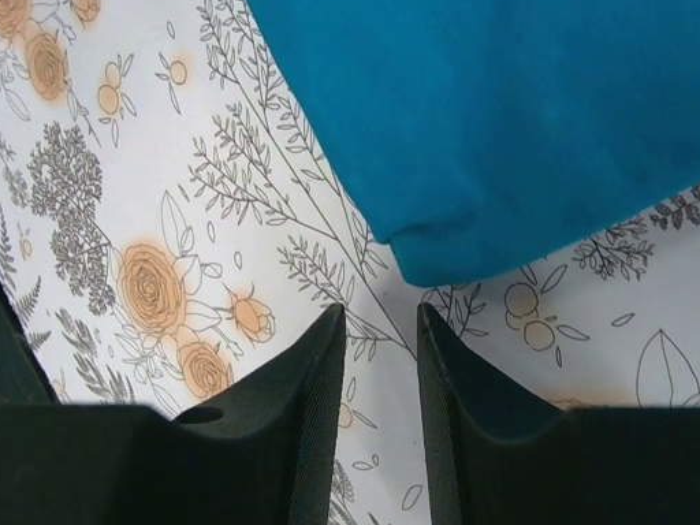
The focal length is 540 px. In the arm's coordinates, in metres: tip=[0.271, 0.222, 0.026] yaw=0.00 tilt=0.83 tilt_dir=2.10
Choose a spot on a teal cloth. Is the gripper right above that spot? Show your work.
Teal cloth: pixel (510, 79)
Spot straight below the gripper: (402, 303)
Gap right in the picture ≈ 0.034 m
Gap up in the picture ≈ 0.061 m
Picture right, in the arm's axes = (cos(yaw), sin(yaw)) = (cos(0.00), sin(0.00)) = (1.000, 0.000)
Picture up, in the arm's axes = (-sin(yaw), cos(yaw)) = (0.000, 1.000)
Move = gap right × picture right + gap up × picture up = 0.034 × (1.000, 0.000) + 0.061 × (0.000, 1.000) = (0.034, 0.061) m
Target = tip + move = (0.271, 0.222) + (0.034, 0.061) = (0.305, 0.283) m
Length of the move = √(0.034² + 0.061²) = 0.070 m
Lined up (within 0.02 m)? 0.070 ≥ 0.02, so no
